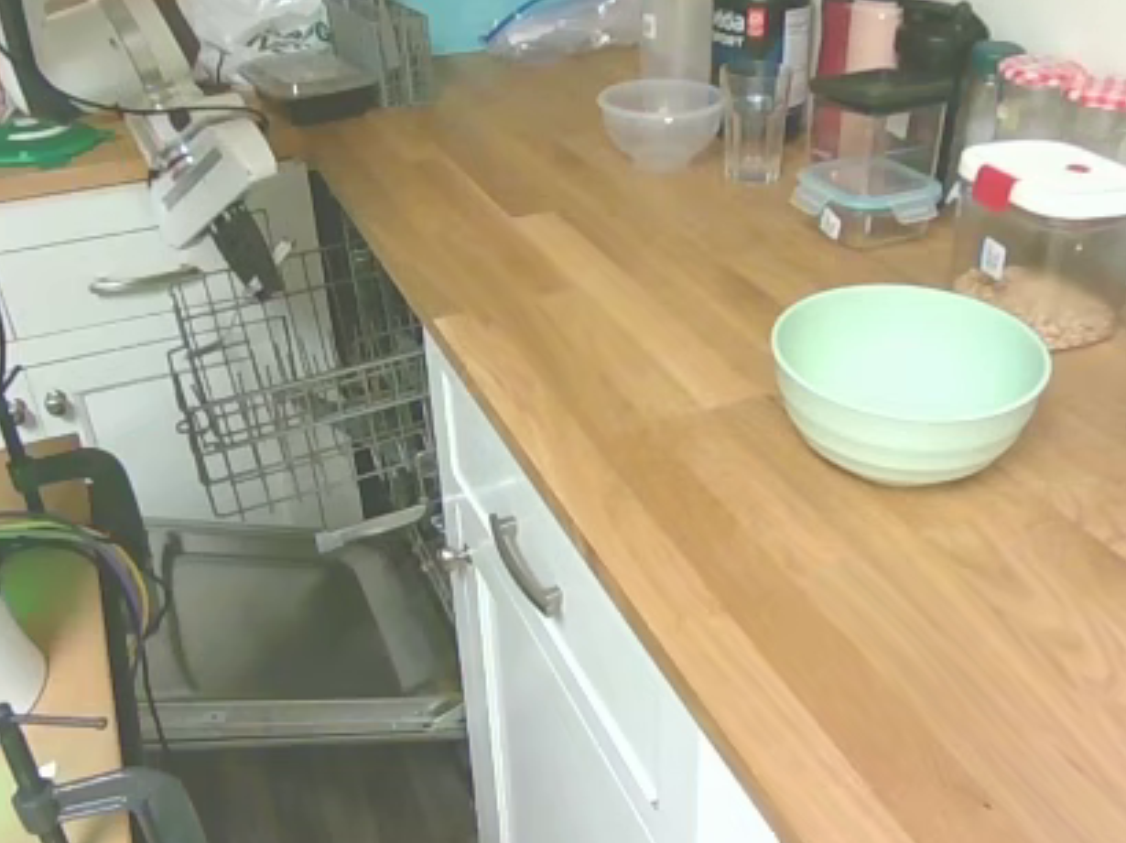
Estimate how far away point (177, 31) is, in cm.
106.1
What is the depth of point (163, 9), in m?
1.052
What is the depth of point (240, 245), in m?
1.162
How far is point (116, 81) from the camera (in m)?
1.048
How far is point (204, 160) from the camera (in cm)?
113.6
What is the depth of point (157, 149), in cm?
113.0
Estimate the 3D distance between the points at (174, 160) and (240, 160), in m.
0.097
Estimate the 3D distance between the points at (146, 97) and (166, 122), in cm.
3.4
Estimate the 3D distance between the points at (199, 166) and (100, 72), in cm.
14.1
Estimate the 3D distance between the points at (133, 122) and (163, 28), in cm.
13.2
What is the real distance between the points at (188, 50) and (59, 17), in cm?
11.6
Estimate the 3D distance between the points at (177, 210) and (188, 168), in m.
0.058
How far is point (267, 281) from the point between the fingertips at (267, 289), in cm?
1.3
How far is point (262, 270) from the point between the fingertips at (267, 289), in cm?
2.4
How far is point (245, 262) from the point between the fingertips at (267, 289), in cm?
3.8
